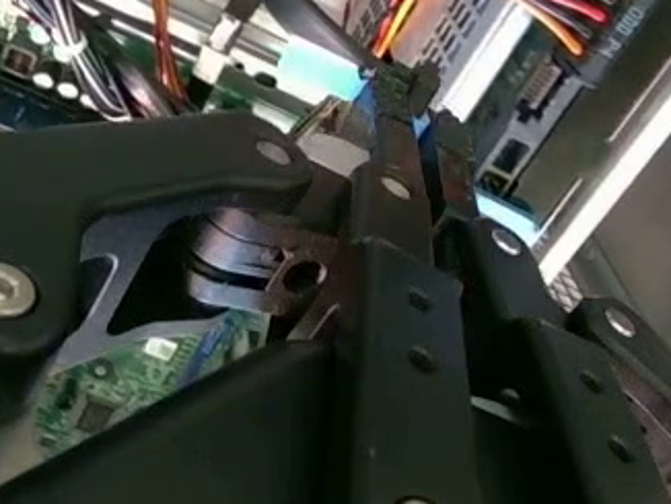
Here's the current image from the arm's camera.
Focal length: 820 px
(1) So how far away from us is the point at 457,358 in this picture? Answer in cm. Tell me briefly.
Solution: The point at 457,358 sits 8.7 cm from the camera.
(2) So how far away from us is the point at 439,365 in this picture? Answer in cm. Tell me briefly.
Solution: The point at 439,365 sits 8.4 cm from the camera.
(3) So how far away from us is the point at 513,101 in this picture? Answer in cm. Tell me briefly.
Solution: The point at 513,101 sits 17.5 cm from the camera.
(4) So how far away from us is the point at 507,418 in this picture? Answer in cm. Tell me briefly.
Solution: The point at 507,418 sits 9.3 cm from the camera.
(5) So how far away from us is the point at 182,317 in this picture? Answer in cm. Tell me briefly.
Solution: The point at 182,317 sits 11.0 cm from the camera.
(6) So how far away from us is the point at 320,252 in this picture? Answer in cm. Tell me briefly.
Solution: The point at 320,252 sits 11.3 cm from the camera.
